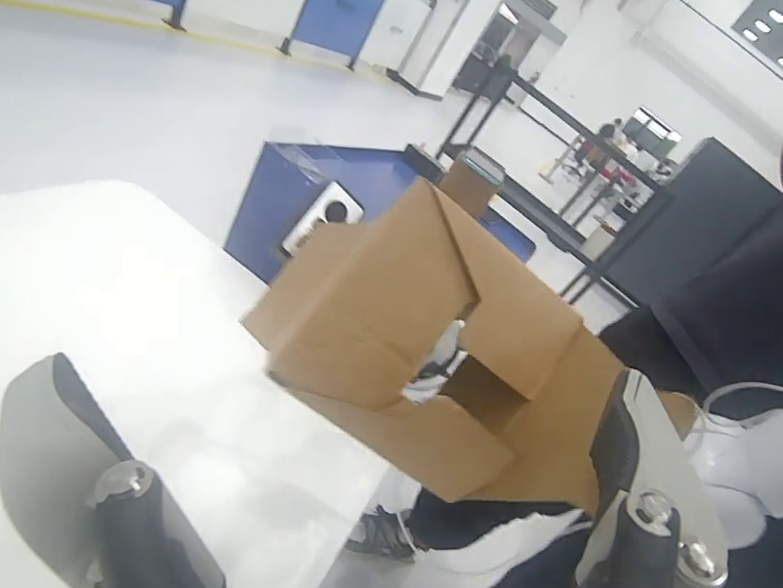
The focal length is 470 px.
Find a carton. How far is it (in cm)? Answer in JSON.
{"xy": [414, 328], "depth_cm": 15.9}
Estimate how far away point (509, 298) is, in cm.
16.7
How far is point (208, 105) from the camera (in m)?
2.824
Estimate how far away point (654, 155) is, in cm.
639.7
